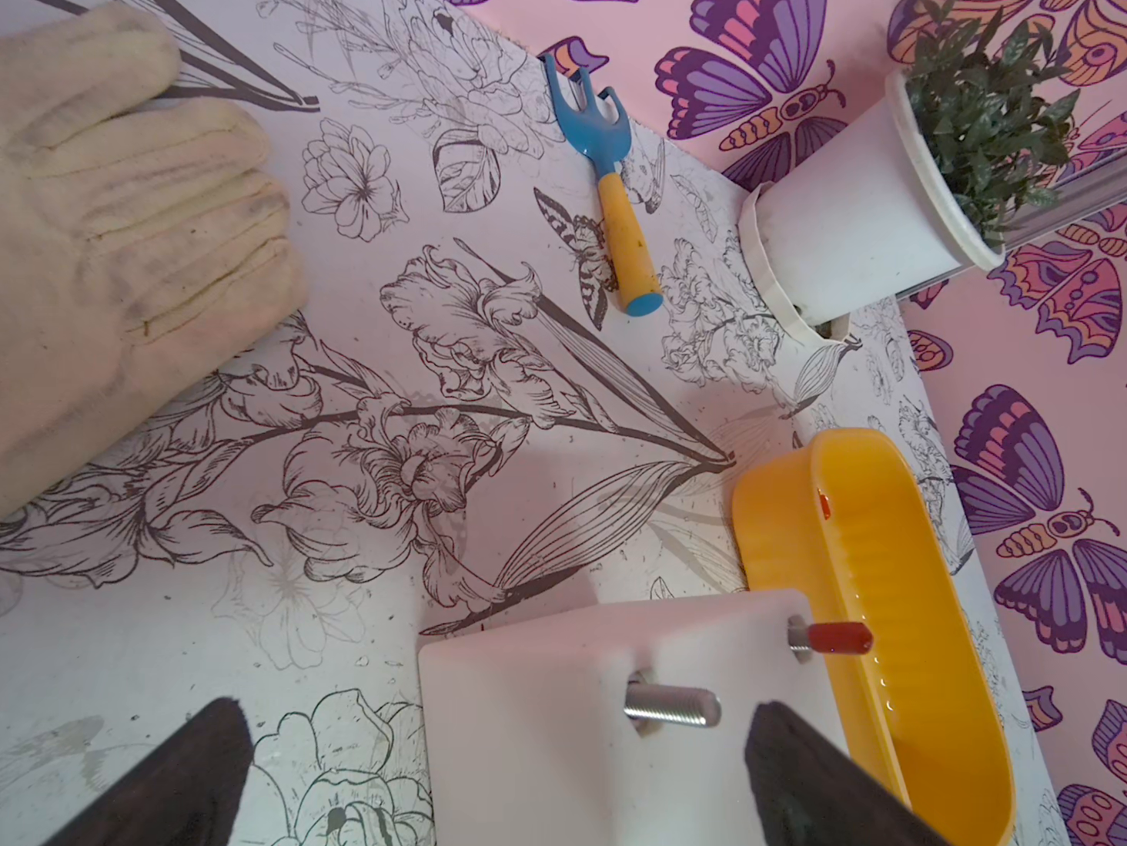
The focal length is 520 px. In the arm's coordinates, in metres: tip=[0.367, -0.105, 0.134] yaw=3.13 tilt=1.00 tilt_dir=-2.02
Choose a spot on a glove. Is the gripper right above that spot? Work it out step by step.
Glove: at (41, 251)
Spot straight below the gripper: (318, 702)
Error right in the picture ≈ -0.114 m
Error up in the picture ≈ 0.134 m
Picture right, in the arm's axes = (cos(yaw), sin(yaw)) = (cos(3.13), sin(3.13)) = (-1.000, 0.012)
Picture up, in the arm's axes = (-sin(yaw), cos(yaw)) = (-0.012, -1.000)
Move = error right * picture right + error up * picture up = -0.114 * (-1.000, 0.012) + 0.134 * (-0.012, -1.000) = (0.112, -0.135) m
Goal = tip + move = (0.367, -0.105) + (0.112, -0.135) = (0.479, -0.240) m
Distance to move = sqrt(0.112^2 + (-0.135)^2) = 0.175 m
Lined up (within 0.02 m)? 0.175 >= 0.02, so no
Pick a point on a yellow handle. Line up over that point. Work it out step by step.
Yellow handle: at (642, 297)
Spot straight below the gripper: (318, 702)
Error right in the picture ≈ 0.172 m
Error up in the picture ≈ 0.221 m
Picture right, in the arm's axes = (cos(yaw), sin(yaw)) = (cos(3.13), sin(3.13)) = (-1.000, 0.012)
Picture up, in the arm's axes = (-sin(yaw), cos(yaw)) = (-0.012, -1.000)
Move = error right * picture right + error up * picture up = 0.172 * (-1.000, 0.012) + 0.221 * (-0.012, -1.000) = (-0.175, -0.219) m
Goal = tip + move = (0.367, -0.105) + (-0.175, -0.219) = (0.192, -0.324) m
Distance to move = sqrt((-0.175)^2 + (-0.219)^2) = 0.280 m
Lined up before the move (within 0.02 m)? 0.280 >= 0.02, so no
